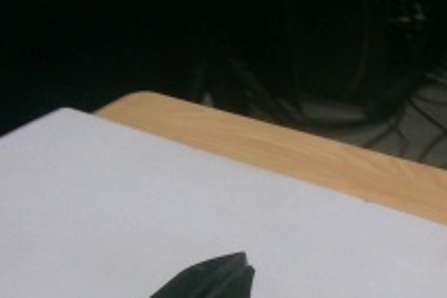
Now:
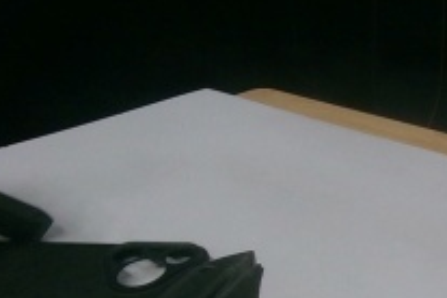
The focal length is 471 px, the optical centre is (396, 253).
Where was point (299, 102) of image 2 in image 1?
[182, 111]
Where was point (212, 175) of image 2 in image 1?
[63, 264]
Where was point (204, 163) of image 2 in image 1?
[54, 242]
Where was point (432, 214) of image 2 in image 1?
out of view
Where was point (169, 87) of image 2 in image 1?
[48, 62]
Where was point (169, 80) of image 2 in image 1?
[46, 54]
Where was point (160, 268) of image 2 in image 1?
out of view
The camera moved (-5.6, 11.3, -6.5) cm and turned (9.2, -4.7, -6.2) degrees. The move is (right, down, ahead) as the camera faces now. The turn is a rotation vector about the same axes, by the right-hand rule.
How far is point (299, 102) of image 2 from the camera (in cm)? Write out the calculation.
In image 1: (182, 111)
Lens distortion: small
With the camera's turn undone = (182, 111) rotated by (-9.2, 4.7, 6.2) degrees = (245, 175)
Disparity in y = 175 - 102 = 73 px
Pixels from centre = 175 - 253 = -78 px
Depth = (focal length * move down - pixels from centre * move ahead) / disparity = (471 * 11.3 - (-78) * (-6.5)) / 73 = (5322.3 - 507) / 73 = 4815.3 / 73 = 66.0 cm
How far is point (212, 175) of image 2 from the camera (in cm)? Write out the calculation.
In image 1: (63, 264)
Lens distortion: small
With the camera's turn undone = (63, 264) rotated by (-9.2, 4.7, 6.2) degrees = (112, 305)
Disparity in y = 305 - 175 = 130 px
Pixels from centre = 305 - 253 = 52 px
Depth = (focal length * move down - pixels from centre * move ahead) / disparity = (471 * 11.3 - 52 * (-6.5)) / 130 = (5322.3 - (-338)) / 130 = 5660.3 / 130 = 43.5 cm
